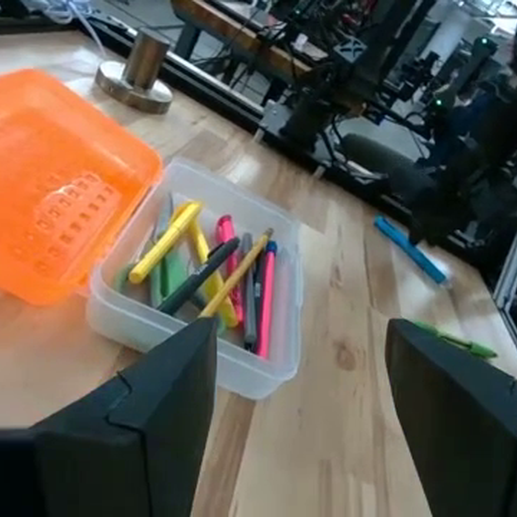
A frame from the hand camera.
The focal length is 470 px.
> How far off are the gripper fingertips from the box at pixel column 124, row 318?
16.8 centimeters.
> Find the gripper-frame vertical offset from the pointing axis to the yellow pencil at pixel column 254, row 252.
7.1 centimeters down.
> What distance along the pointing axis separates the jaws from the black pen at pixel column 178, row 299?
17.5 centimeters.
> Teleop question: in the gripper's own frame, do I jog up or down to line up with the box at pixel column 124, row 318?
Down.
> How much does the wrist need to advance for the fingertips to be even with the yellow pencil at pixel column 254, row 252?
27.8 centimeters.
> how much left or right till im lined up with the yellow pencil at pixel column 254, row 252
2.0 centimeters to the left.
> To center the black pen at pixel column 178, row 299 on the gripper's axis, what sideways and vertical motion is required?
6.6 centimeters to the left / 6.8 centimeters down.
